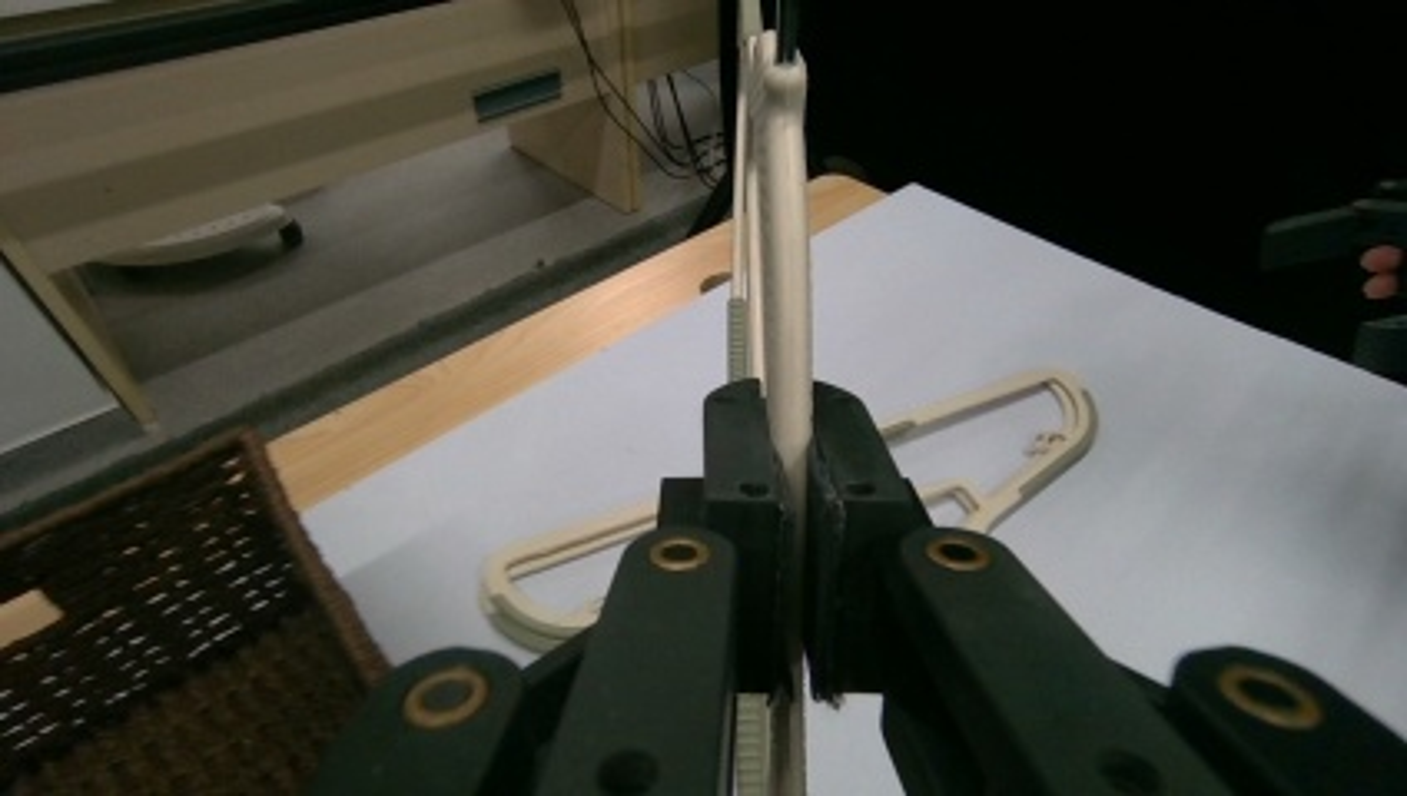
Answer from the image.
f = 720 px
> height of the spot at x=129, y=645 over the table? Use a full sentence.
Relative to the table, the height of the spot at x=129, y=645 is 4.0 cm.
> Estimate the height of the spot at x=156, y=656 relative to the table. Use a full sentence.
The spot at x=156, y=656 is 2.4 cm above the table.
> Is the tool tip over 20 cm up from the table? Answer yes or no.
yes
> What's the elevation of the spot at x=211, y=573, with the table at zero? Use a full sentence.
Measured up from the table, the spot at x=211, y=573 is at 5.3 cm.
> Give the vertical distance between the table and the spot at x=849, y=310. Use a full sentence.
Relative to the table, the height of the spot at x=849, y=310 is 0.0 cm.
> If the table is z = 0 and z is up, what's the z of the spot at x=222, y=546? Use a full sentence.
Relative to the table, the height of the spot at x=222, y=546 is 6.5 cm.
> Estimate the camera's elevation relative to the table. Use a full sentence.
The camera is 34.8 cm above the table.
